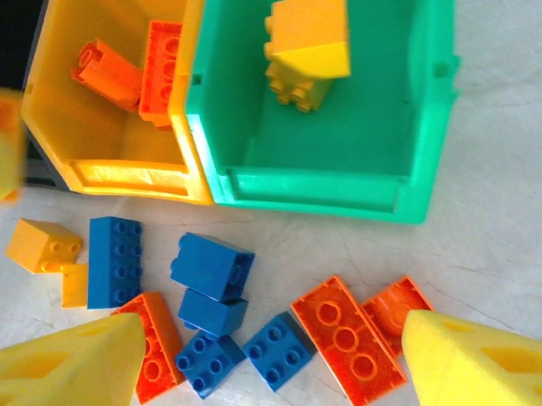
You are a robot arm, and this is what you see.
Which side, left or right, should the arm veer to deliberately nudge the yellow-orange plastic bin located at 102,148?
left
If the gripper's shell got scuffed by the blue brick located at 115,271, which side, left or right in the camera's view, would the scuff least likely be on?
right
